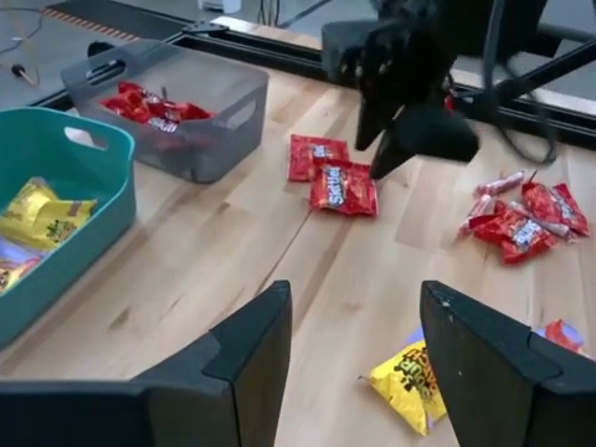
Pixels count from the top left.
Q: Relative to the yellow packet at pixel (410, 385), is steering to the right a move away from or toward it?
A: toward
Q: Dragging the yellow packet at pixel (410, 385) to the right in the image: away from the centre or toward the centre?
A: away from the centre
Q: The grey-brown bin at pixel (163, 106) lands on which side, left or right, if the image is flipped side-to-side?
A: right
